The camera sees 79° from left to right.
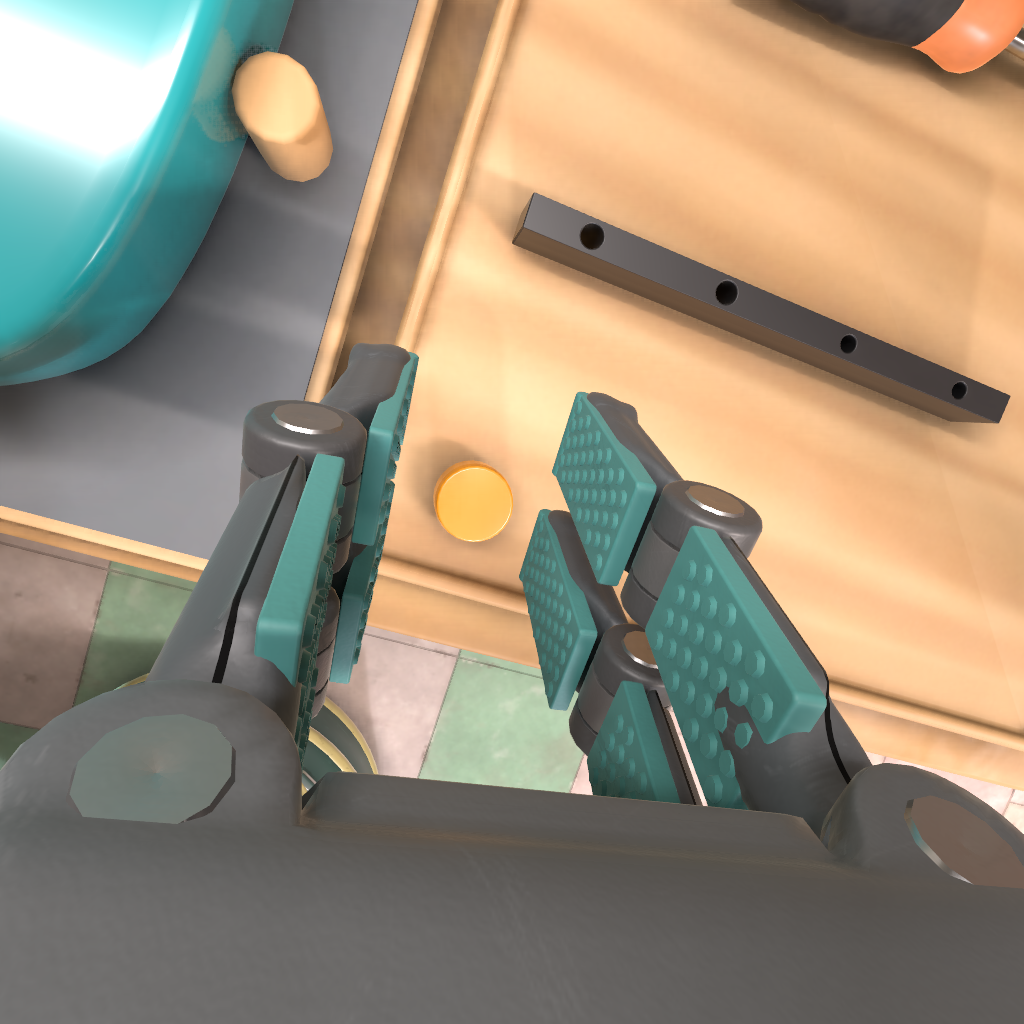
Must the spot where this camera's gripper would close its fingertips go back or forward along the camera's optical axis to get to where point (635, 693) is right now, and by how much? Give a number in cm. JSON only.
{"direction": "back", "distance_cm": 2.9}

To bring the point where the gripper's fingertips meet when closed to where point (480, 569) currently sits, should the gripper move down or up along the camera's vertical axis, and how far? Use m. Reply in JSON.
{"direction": "down", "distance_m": 0.020}

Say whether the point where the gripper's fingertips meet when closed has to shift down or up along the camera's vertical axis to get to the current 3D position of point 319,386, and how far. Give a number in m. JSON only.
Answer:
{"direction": "up", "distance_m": 0.038}

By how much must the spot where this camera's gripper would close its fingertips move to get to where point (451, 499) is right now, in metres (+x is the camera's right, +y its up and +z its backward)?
(-0.011, 0.004, -0.064)

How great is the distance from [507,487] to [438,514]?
2.3 centimetres

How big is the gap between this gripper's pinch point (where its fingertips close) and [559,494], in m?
0.09

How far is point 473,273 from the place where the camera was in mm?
195

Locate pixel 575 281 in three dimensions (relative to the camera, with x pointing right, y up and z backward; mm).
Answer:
(20, 74, -201)

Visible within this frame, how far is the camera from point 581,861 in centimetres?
3.7

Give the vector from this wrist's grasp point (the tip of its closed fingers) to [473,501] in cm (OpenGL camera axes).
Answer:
(-0.5, 0.3, -6.5)

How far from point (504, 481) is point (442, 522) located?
2.3cm

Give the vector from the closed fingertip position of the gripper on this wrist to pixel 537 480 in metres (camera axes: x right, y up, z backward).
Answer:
(0.016, 0.011, -0.081)

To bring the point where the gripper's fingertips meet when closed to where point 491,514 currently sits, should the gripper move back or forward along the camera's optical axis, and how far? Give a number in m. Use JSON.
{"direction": "forward", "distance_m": 0.067}

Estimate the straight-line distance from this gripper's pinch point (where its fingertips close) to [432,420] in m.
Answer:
0.08

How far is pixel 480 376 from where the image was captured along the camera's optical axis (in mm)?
201

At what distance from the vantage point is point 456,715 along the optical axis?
1156 millimetres

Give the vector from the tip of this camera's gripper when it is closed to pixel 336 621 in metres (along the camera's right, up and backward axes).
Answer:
(-0.020, -0.017, 0.030)

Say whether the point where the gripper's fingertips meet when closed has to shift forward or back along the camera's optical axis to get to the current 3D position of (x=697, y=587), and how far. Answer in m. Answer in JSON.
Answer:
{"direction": "back", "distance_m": 0.046}

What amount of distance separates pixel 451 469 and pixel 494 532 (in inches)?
0.95

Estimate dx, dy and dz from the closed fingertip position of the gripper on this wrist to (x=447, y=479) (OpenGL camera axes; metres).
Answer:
(-0.012, 0.010, -0.063)
